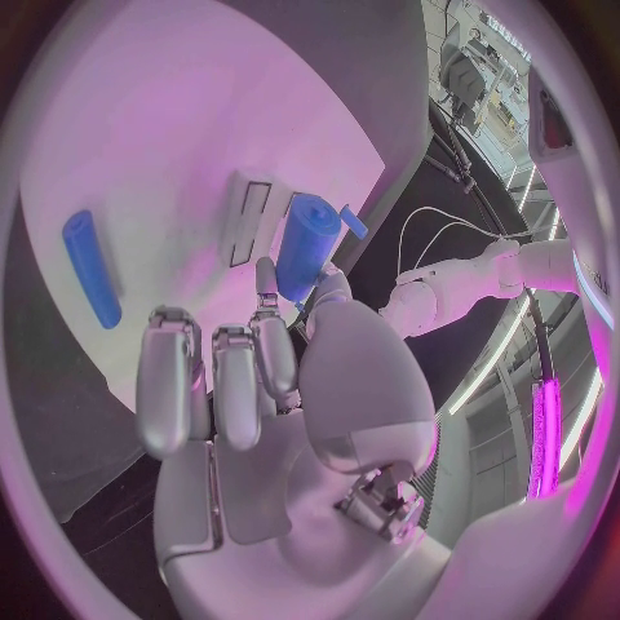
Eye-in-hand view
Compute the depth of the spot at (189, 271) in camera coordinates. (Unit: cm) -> 10.7 cm
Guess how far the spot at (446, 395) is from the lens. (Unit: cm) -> 82.6 cm
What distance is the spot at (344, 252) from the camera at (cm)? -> 45.3 cm
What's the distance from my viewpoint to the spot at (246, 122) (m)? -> 0.071 m
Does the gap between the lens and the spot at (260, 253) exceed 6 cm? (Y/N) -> Y
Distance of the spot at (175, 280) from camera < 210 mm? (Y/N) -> Y
